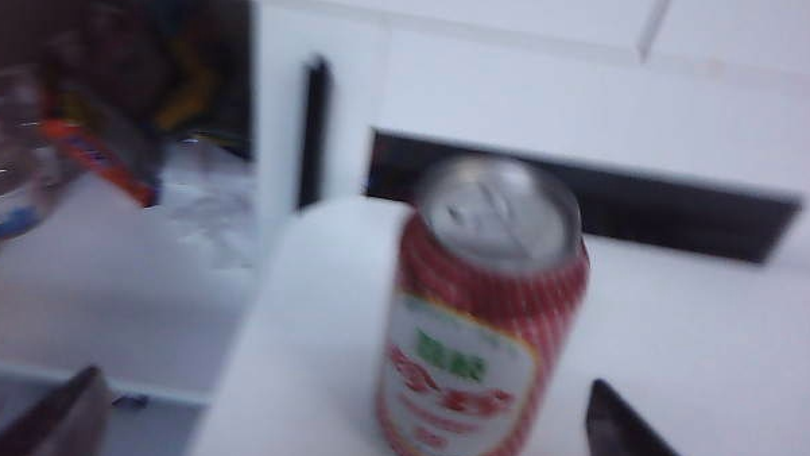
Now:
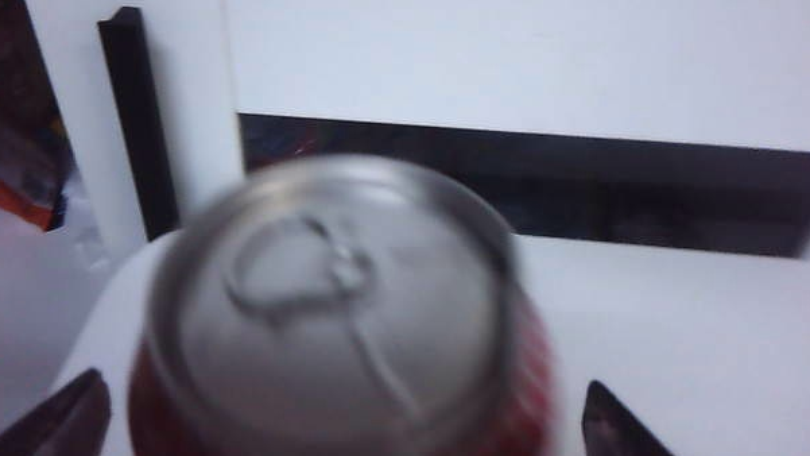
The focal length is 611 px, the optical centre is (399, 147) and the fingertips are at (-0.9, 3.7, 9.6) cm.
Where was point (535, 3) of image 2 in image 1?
[586, 76]
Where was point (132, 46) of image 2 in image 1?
[320, 80]
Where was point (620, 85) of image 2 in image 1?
[636, 133]
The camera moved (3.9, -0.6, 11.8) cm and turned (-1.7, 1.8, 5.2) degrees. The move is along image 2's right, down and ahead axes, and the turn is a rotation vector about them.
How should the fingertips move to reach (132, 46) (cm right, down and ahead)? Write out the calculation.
In image 1: (320, 80)
Lens distortion: small
Corrected for the turn = (320, 80) rotated by (1.7, -1.8, -5.2) degrees = (293, 70)
Shift in x = 293 - 132 = 161 px
Pixels from centre = 293 - 399 = -106 px
Depth = (focal length * move right - pixels from centre * move ahead) / shift = (611 * 3.9 - (-106) * 11.8) / 161 = (2382.9 - (-1250.8)) / 161 = 3633.7 / 161 = 22.6 cm
Right of the camera = (x - centre x) * depth / focal length = (132 - 399) * 22.6 / 611 = -9.9 cm
Down from the camera = (y - centre y) * depth / focal length = (46 - 147) * 22.6 / 611 = -3.7 cm
From the fingertips = (right, down, depth) - fingertips = (-9.9, -3.7, 22.6) - (-0.9, 3.7, 9.6) = (-9.0, -7.4, 13.0) cm
Between the fingers? no
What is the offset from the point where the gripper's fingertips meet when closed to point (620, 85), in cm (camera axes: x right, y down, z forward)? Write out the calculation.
In image 1: (636, 133)
Lens distortion: small
Corrected for the turn = (636, 133) rotated by (1.7, -1.8, -5.2) degrees = (612, 95)
Shift in y = 95 - 85 = 10 px
Pixels from centre = 95 - 147 = -52 px
Depth = (focal length * move down - pixels from centre * move ahead) / shift = (611 * (-0.6) - (-52) * 11.8) / 10 = (-366.6 - (-613.6)) / 10 = 247 / 10 = 24.7 cm
Right of the camera = (x - centre x) * depth / focal length = (620 - 399) * 24.7 / 611 = 8.9 cm
Down from the camera = (y - centre y) * depth / focal length = (85 - 147) * 24.7 / 611 = -2.5 cm
From the fingertips = (right, down, depth) - fingertips = (8.9, -2.5, 24.7) - (-0.9, 3.7, 9.6) = (9.8, -6.2, 15.1) cm
Between the fingers? no
